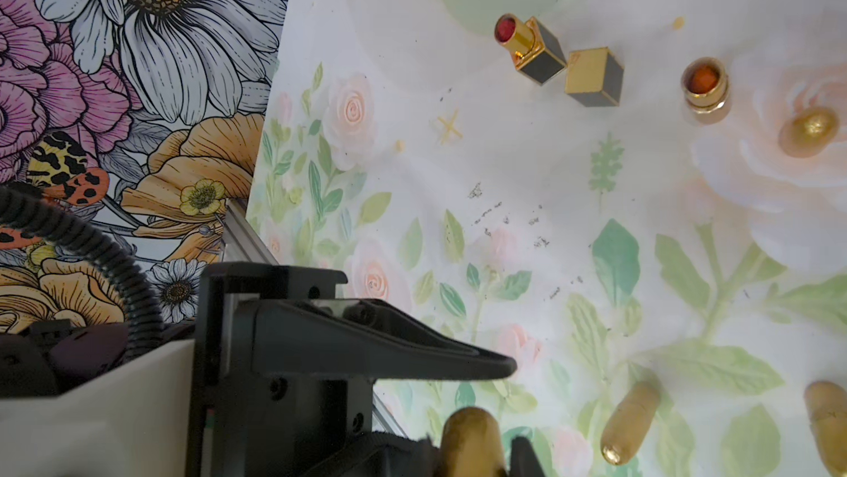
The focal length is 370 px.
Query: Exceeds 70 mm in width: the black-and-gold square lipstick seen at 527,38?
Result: no
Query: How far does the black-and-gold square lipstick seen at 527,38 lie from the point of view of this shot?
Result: Depth: 229 mm.
